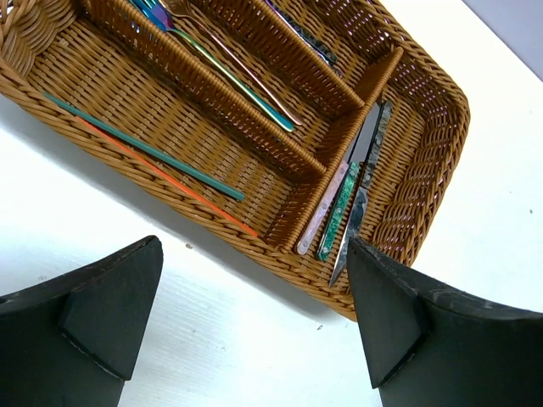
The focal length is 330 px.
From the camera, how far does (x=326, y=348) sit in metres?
0.364

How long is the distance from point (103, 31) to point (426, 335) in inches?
13.10

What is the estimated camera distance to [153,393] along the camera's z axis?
0.295 m

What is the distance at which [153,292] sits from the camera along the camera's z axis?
0.139 m

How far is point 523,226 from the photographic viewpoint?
506mm

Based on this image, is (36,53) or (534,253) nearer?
(36,53)

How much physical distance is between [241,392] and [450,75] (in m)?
0.487

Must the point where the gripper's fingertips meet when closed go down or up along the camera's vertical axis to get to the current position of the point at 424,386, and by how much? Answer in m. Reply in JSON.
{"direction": "down", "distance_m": 0.026}

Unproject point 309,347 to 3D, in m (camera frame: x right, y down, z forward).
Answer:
(0.047, 0.151, 0.356)

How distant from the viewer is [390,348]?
0.313 ft

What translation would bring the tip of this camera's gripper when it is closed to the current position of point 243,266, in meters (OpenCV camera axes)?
(-0.016, 0.043, 0.185)

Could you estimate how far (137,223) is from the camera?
30.0cm

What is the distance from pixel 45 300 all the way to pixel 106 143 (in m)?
0.186

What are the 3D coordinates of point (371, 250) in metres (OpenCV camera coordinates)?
(0.039, 0.016, 0.122)

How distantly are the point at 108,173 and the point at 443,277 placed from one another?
41.9 centimetres

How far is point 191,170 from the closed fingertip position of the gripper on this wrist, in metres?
0.177

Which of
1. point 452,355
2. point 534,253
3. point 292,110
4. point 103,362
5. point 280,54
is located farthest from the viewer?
point 534,253

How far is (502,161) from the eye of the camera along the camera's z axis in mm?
497

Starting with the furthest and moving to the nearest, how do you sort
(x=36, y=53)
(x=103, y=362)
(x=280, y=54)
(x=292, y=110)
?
(x=292, y=110), (x=280, y=54), (x=36, y=53), (x=103, y=362)

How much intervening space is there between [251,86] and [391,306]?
11.64 inches

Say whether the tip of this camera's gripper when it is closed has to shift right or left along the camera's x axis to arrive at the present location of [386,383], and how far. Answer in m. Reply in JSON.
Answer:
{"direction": "right", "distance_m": 0.042}

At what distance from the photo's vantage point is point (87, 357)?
0.090m

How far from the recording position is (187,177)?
312mm

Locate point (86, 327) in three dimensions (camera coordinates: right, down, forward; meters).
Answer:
(-0.048, 0.033, 0.089)

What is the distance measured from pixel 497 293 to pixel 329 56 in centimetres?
40.7

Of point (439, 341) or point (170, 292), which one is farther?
point (170, 292)
